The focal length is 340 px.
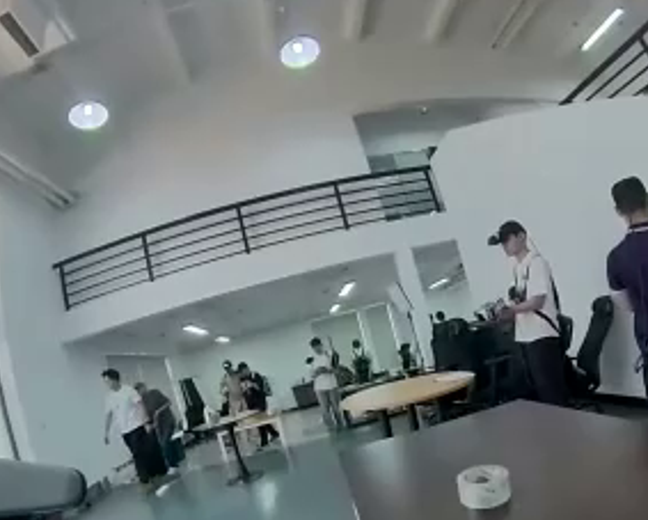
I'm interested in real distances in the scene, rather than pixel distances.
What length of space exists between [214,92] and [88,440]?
20.102ft

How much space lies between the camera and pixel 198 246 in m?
5.243

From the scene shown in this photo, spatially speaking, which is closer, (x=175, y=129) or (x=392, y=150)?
(x=175, y=129)

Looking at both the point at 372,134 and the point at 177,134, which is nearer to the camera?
the point at 177,134

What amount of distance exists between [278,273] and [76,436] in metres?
4.022

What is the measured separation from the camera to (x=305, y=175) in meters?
5.622

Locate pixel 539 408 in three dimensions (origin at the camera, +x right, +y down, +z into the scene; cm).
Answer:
(80.7, 50.1, 107.4)

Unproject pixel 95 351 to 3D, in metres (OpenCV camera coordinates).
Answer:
(-4.192, 1.445, 5.475)

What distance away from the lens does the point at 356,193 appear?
5.587 m

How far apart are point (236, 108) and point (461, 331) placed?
4998 millimetres

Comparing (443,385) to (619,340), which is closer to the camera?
(443,385)

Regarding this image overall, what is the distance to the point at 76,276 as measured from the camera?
510.1 cm

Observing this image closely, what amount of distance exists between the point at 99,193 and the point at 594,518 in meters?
6.838

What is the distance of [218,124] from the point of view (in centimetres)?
578.3

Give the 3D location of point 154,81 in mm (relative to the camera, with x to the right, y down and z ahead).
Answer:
(-2613, -2977, 5276)

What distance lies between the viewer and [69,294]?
5.022 m

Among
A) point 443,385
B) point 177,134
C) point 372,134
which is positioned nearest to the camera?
point 443,385

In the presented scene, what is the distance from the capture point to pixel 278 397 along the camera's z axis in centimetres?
654.5

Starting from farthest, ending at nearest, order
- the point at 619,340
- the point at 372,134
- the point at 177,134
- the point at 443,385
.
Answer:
the point at 372,134 > the point at 177,134 > the point at 619,340 > the point at 443,385

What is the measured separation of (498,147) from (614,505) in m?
4.263

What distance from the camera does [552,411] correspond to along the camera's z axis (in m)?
1.008

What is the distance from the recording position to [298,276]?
203.72 inches

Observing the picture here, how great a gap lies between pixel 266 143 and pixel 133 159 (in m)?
2.245
